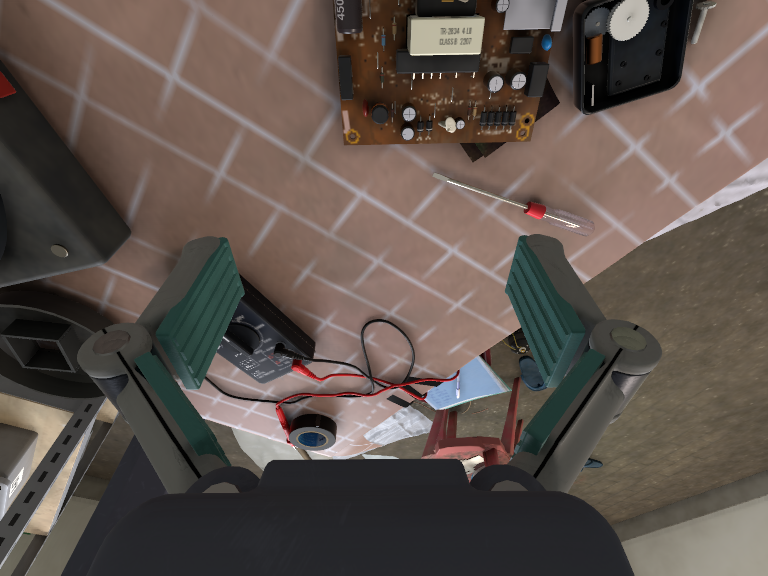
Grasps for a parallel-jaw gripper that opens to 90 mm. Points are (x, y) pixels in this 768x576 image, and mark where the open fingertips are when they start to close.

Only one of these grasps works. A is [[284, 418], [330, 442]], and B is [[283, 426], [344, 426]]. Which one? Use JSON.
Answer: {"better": "A", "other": "blocked"}

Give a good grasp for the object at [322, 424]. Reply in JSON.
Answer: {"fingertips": [[295, 412], [344, 434]]}

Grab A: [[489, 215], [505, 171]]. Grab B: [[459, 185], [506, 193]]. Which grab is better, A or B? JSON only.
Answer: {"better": "A", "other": "too_narrow"}

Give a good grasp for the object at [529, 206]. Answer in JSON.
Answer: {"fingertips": [[478, 205], [496, 175]]}

